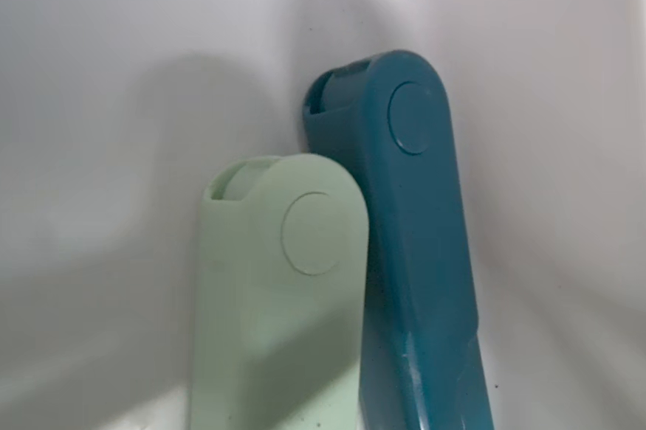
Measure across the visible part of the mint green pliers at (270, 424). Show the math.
True size ≈ 3.6 cm
Endpoints: (187, 421), (357, 429)
Apparent size = √((357 - 187)² + (429 - 421)²) = 170 px
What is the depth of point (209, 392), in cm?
10.1
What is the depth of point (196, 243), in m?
0.109
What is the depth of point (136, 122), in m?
0.099
